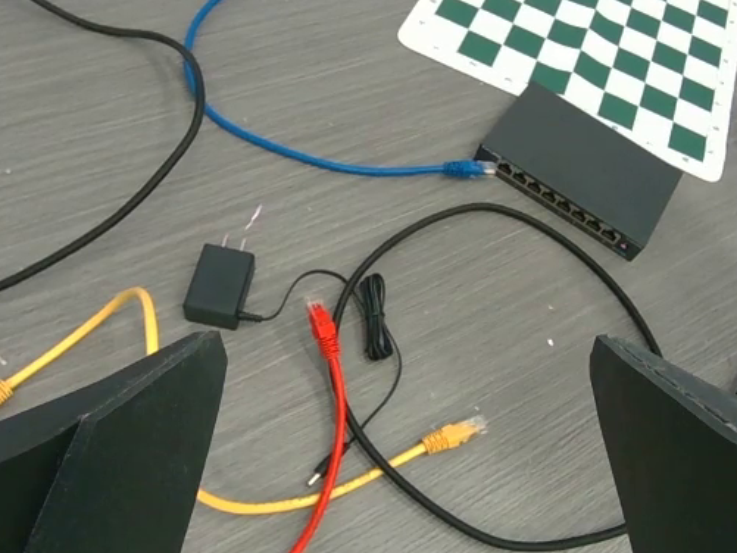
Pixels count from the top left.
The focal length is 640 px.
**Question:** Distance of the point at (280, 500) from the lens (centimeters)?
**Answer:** 39.1

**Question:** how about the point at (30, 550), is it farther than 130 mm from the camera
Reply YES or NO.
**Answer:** NO

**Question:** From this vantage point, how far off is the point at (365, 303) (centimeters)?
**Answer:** 45.1

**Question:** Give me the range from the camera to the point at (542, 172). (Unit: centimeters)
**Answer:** 51.4

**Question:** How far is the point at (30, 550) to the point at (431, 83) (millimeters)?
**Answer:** 549

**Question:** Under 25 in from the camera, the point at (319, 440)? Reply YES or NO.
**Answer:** YES

